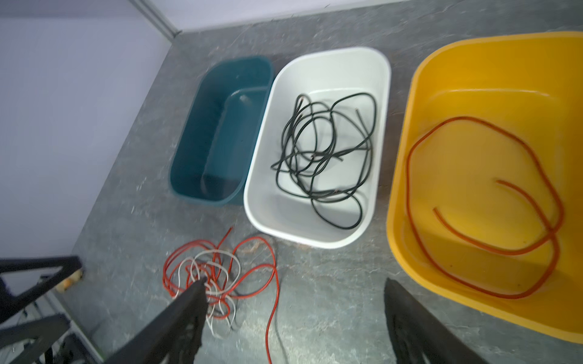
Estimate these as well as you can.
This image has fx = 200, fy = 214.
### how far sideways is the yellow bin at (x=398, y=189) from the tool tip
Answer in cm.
Around 10.4 cm right.

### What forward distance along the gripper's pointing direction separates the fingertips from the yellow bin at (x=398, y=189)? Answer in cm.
Something like 11.2 cm.

